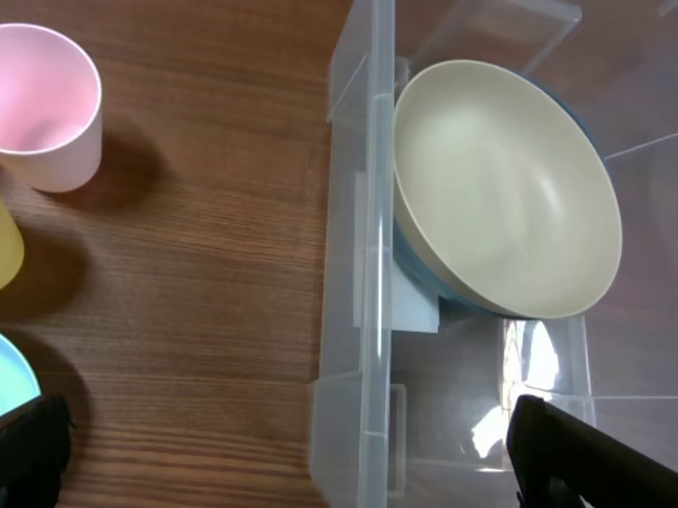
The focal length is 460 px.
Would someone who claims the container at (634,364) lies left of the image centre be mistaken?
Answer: yes
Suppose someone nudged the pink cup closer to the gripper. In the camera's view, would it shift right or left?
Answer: right
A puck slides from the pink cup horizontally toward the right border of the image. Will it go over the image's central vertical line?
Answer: yes
